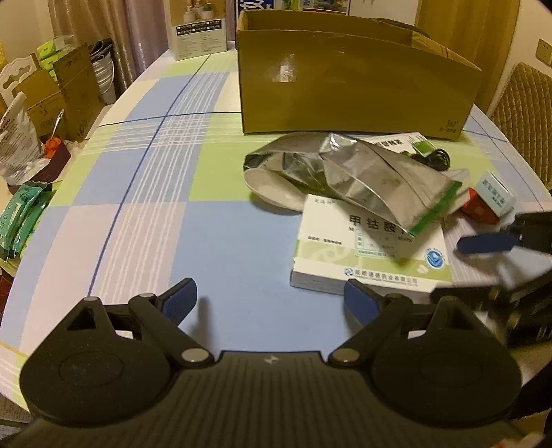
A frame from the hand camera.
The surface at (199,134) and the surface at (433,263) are 28.5 cm apart.
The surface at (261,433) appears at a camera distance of 3.7 cm.
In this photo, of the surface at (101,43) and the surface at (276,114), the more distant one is the surface at (101,43).
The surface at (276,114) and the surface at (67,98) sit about 101.4 cm from each other.
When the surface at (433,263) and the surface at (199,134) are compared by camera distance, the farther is the surface at (199,134).
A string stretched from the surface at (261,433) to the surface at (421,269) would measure 16.5 cm.
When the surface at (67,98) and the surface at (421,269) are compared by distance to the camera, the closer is the surface at (421,269).
